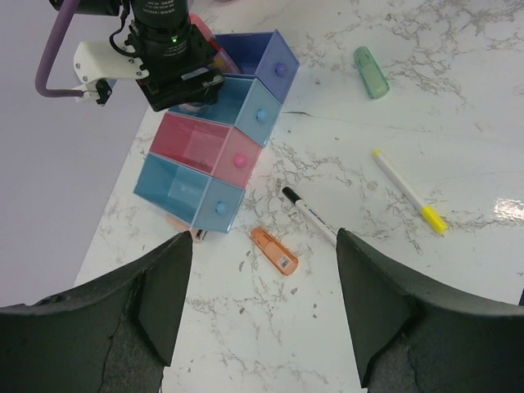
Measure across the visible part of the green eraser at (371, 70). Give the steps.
Real size ≈ 2.4 cm
Endpoints: (361, 76), (378, 68)
Apparent size = √((378 − 361)² + (76 − 68)²) = 19 px
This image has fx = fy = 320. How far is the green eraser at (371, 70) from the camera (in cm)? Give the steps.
Depth = focal length × real size / apparent size = 320 × 2.4 / 19 = 40.4 cm
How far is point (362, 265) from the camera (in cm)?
10.7
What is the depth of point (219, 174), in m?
0.45
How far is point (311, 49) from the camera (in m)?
0.50
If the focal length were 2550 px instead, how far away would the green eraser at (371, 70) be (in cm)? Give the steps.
Depth = focal length × real size / apparent size = 2550 × 2.4 / 19 = 322.1 cm
